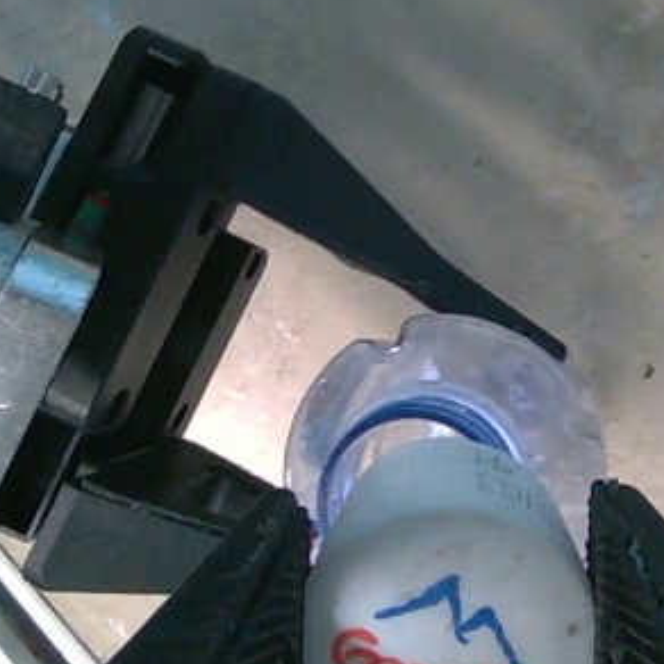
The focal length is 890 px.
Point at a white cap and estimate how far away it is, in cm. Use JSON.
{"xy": [449, 606], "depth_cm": 8.3}
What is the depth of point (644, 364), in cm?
29.5
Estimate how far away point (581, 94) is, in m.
0.31
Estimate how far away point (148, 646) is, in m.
0.06
